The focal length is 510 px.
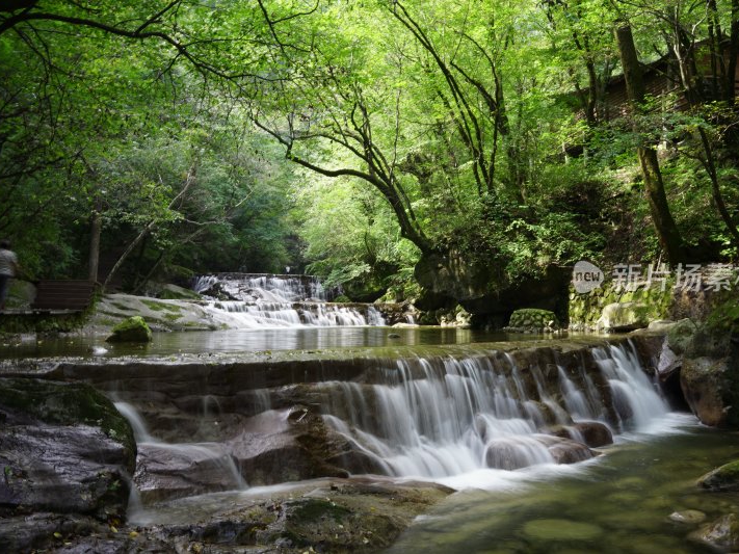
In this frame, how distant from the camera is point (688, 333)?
30.9 feet

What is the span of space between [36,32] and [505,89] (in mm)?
15115

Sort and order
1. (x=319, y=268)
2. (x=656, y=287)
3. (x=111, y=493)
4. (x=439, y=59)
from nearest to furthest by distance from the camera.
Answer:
(x=111, y=493), (x=656, y=287), (x=439, y=59), (x=319, y=268)

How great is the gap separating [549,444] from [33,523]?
18.8 feet

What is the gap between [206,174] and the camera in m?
23.2

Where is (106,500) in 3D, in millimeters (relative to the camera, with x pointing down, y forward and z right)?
(1711, 3966, -2010)

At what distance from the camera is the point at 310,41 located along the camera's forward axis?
12.3 m

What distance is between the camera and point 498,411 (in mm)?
7552

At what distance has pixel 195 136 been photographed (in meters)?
11.7

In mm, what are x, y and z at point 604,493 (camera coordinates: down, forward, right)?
(2282, 5276, 2481)

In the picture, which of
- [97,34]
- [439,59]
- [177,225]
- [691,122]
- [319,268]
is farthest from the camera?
[319,268]

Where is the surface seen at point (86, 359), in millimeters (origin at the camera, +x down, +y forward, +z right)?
(945, 5970, -3247)

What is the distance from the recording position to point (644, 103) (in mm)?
12085

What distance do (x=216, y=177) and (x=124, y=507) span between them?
22482 millimetres

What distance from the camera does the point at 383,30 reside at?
16.4 m

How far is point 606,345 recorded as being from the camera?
9744 mm

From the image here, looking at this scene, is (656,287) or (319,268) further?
(319,268)

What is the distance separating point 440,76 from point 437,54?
0.92 m

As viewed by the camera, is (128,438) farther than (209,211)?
No

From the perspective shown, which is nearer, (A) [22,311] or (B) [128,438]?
(B) [128,438]

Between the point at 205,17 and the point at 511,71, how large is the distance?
38.6 feet

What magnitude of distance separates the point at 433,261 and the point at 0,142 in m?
12.3

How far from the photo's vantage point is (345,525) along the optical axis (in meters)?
4.01
